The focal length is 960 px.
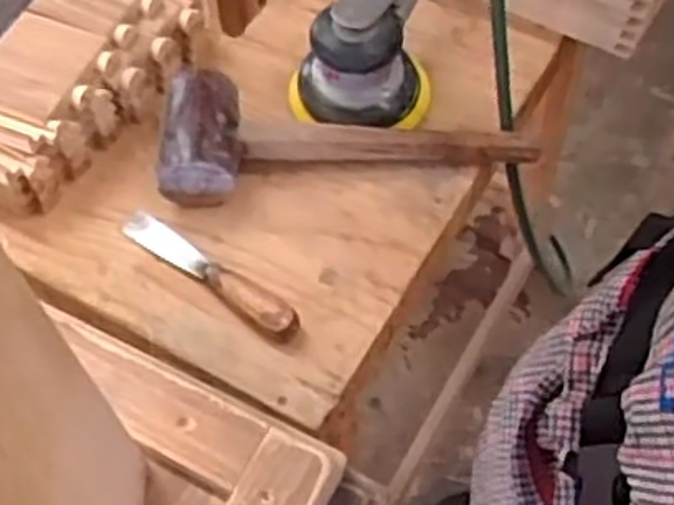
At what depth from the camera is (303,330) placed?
71.3 cm

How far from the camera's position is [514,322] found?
1.602 metres

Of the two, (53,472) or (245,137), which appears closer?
(53,472)

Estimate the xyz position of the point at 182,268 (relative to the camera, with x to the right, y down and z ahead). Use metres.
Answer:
(-0.119, 0.012, 0.742)

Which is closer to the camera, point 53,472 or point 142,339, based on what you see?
point 53,472

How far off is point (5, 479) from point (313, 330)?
36.6cm

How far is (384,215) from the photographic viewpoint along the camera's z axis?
0.768 meters

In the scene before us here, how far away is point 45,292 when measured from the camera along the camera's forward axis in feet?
2.441

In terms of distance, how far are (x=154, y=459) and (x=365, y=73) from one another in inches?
13.79

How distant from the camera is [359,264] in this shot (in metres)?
0.743

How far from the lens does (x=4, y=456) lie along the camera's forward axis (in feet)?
1.198

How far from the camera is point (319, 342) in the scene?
0.710m

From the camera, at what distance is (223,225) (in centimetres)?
76.7

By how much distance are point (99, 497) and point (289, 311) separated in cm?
25.0

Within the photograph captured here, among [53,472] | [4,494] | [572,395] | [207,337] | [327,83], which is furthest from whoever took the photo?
[327,83]

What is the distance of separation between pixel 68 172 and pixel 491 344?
0.935 metres

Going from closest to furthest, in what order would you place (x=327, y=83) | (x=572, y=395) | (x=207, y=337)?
(x=572, y=395) < (x=207, y=337) < (x=327, y=83)

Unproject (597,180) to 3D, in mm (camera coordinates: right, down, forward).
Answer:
(492, -136, 1819)

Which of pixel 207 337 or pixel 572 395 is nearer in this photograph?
pixel 572 395

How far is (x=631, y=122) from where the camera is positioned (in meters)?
1.892

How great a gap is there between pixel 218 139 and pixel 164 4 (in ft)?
0.523

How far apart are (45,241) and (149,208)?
0.284 ft

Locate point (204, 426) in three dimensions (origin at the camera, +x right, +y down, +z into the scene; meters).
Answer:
(-0.084, 0.110, 0.606)
